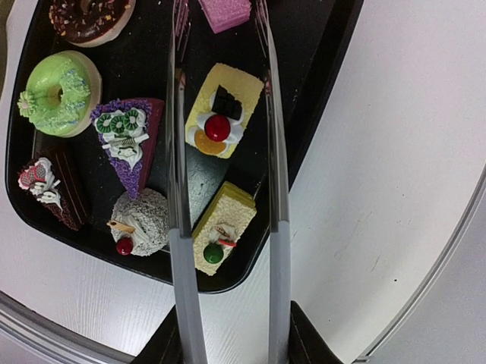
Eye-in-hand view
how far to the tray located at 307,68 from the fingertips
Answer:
0.171 m
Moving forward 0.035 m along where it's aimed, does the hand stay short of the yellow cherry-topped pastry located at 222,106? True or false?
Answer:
true
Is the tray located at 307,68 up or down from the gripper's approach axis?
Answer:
up
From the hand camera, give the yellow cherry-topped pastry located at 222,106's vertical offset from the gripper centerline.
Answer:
up 0.064 m
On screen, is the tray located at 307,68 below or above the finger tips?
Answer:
above
